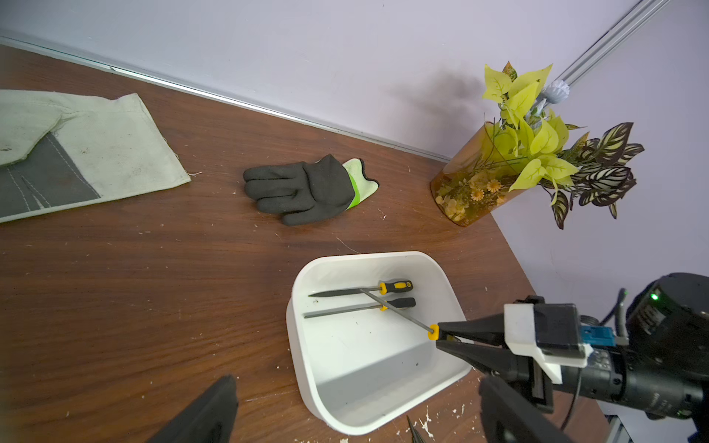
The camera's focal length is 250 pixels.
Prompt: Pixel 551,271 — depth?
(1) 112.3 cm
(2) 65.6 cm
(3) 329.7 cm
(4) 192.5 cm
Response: 2

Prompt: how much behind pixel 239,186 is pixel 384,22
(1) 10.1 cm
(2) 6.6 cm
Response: 2

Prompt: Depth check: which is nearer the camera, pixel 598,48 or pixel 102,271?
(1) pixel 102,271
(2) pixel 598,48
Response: 1

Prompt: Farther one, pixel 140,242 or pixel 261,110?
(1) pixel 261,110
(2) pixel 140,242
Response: 1

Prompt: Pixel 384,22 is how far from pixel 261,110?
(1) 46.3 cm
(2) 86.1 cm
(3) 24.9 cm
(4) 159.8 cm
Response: 3

